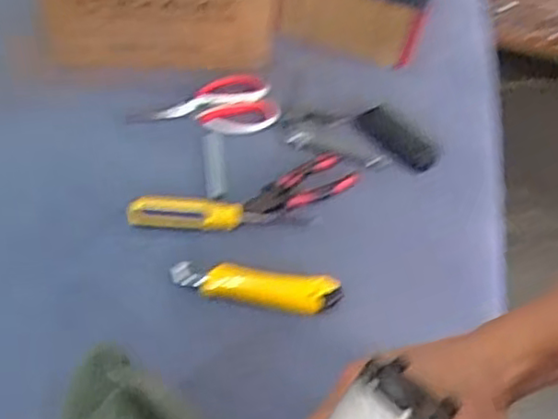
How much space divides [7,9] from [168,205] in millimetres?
317

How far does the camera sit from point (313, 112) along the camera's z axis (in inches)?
33.09

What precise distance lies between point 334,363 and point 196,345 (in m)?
0.14

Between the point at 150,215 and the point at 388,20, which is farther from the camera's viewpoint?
the point at 388,20

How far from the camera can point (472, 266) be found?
0.78 meters

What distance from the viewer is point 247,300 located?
0.66 metres

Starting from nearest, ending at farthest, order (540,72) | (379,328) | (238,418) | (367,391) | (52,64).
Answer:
(367,391) < (238,418) < (379,328) < (52,64) < (540,72)

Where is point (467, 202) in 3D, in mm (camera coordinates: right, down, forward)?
(230, -9, 818)

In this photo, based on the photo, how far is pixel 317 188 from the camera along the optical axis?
0.76 meters

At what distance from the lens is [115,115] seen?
792 millimetres

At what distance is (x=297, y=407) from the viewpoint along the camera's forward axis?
24.79 inches

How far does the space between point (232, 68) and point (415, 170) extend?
0.27 metres

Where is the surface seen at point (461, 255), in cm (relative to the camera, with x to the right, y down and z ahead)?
(21.2, 5.3, 78.0)

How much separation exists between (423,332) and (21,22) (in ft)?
1.96

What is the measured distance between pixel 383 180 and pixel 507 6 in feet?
4.40

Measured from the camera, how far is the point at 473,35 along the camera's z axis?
1.10 metres

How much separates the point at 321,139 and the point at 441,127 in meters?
0.36

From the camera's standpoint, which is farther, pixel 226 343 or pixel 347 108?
pixel 347 108

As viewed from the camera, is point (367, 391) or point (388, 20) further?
point (388, 20)

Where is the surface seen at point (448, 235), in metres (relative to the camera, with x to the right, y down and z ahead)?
(0.198, 0.030, 0.781)

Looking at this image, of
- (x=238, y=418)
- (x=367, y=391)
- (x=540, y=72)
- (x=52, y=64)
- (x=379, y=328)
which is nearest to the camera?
(x=367, y=391)

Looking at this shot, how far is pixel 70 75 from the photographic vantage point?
83.8cm

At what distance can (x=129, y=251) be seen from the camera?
692 mm
